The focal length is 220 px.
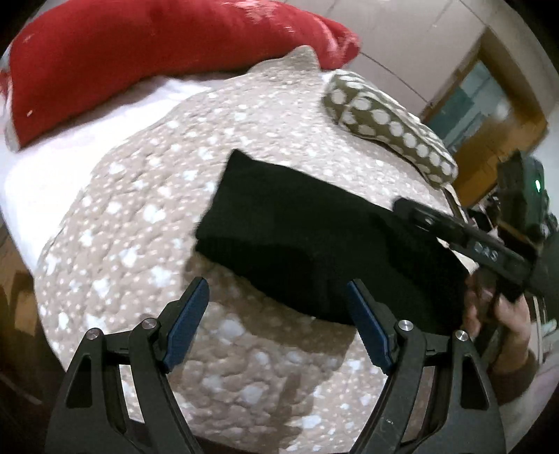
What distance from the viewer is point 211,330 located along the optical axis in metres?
0.12

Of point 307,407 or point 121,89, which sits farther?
point 121,89

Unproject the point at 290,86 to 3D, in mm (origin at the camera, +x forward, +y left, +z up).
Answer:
(442, -34, 348)

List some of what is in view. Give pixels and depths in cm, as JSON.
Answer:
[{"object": "spotted bedspread", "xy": [147, 196], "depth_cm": 14.7}]

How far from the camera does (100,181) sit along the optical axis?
0.13 metres

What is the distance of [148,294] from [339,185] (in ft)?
0.80

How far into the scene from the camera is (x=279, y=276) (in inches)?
5.80

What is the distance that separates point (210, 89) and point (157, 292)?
0.29 metres

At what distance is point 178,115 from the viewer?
21.5 centimetres

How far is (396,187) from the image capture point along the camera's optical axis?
0.36m

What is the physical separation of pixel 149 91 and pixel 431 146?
60.5cm

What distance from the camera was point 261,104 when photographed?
324 mm

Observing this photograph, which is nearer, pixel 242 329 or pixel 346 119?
pixel 242 329

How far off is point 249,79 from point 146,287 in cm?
40.7

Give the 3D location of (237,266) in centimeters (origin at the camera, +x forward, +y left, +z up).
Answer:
(14.5, 2.7, -2.6)

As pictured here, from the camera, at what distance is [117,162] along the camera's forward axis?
0.471 ft

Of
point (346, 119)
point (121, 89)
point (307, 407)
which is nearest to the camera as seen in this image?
point (307, 407)

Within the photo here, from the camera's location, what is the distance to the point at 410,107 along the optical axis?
5.254 ft
